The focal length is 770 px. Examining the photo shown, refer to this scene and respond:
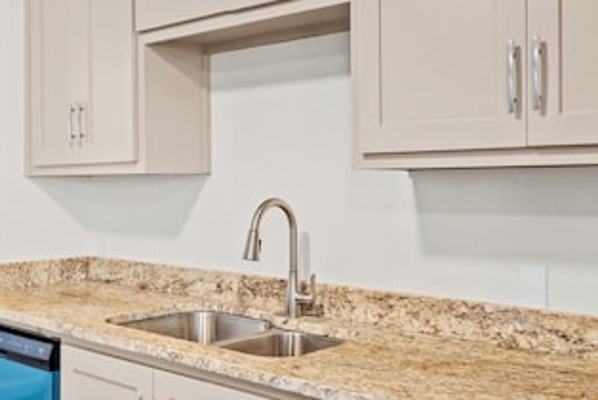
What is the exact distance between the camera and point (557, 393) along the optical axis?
5.08 ft

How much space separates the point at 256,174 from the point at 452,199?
2.40ft

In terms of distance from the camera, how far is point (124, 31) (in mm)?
2550

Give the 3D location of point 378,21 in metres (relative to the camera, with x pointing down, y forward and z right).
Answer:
(-0.42, 1.88, 0.18)

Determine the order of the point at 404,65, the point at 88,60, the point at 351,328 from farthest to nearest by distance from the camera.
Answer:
the point at 88,60 > the point at 351,328 > the point at 404,65

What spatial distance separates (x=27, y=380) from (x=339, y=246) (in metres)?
1.06

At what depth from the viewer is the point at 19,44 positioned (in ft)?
9.67

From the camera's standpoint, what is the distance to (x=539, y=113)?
5.36 ft

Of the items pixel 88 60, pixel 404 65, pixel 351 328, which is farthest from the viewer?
pixel 88 60

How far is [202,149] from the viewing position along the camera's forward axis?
2738 mm

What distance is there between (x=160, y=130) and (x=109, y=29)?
0.38 meters

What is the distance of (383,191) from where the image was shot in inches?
89.8

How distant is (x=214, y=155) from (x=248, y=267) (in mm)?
430

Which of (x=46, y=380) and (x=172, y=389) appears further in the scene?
(x=46, y=380)

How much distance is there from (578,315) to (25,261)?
2.04 metres

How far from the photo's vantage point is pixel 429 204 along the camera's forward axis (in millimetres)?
2190

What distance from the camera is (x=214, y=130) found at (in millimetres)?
2743

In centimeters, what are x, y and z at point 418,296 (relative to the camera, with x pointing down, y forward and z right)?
(27, 218, 33)

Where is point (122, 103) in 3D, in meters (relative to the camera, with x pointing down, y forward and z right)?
(-0.32, 2.57, -0.60)

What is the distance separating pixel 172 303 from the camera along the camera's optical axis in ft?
8.64

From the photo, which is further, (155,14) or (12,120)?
(12,120)

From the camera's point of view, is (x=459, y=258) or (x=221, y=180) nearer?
(x=459, y=258)

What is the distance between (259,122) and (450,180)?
728 mm
